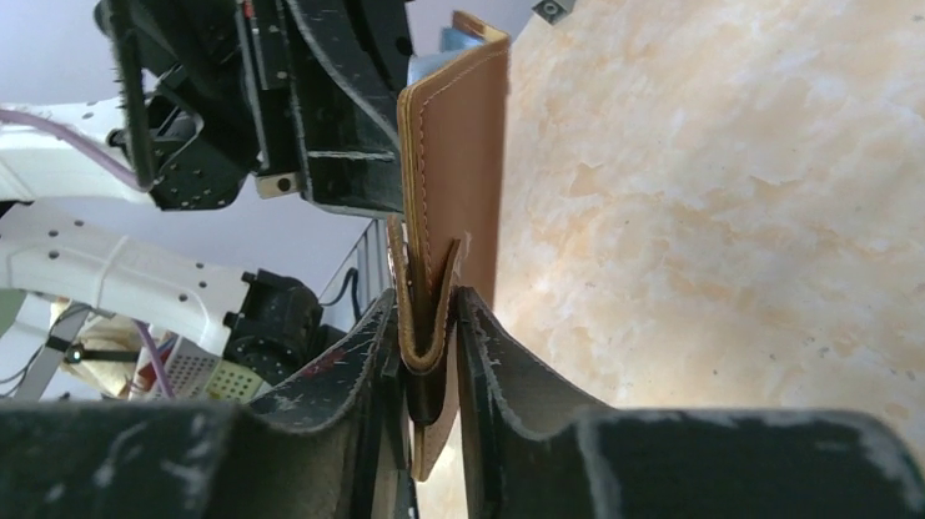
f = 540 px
- the brown cover at (452, 104) separation from fingertips: 5.3 centimetres
